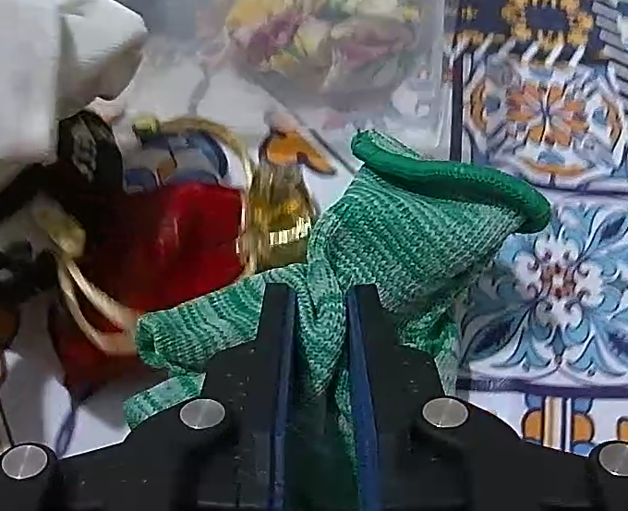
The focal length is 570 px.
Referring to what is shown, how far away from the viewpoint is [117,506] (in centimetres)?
6.3

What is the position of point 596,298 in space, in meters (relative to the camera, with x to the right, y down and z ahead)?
(0.084, 0.015, 0.156)

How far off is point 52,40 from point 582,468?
13.8cm

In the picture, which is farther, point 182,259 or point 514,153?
point 514,153

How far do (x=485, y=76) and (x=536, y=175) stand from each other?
5.0 centimetres

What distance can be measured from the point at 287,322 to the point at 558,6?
0.20 m

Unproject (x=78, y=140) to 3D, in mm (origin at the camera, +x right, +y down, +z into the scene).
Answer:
(-77, -35, 172)

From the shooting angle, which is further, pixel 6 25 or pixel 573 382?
pixel 573 382

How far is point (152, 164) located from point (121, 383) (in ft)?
0.28

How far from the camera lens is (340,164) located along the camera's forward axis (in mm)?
194

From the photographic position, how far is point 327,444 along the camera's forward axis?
0.11m

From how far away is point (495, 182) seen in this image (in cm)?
11.9

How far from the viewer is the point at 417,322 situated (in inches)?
5.13

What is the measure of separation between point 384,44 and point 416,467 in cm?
12.2

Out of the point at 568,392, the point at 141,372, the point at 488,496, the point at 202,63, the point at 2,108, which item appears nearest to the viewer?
the point at 488,496

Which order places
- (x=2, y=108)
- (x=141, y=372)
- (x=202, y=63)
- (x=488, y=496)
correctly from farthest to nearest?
1. (x=202, y=63)
2. (x=141, y=372)
3. (x=2, y=108)
4. (x=488, y=496)

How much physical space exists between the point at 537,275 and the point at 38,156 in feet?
0.46

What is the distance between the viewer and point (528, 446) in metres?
0.07

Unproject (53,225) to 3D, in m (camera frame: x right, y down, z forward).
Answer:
(-0.079, -0.007, 0.160)

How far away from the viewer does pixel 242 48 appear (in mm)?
173

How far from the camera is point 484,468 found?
0.07 metres

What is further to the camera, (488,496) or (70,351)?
(70,351)

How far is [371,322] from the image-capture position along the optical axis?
0.11 metres
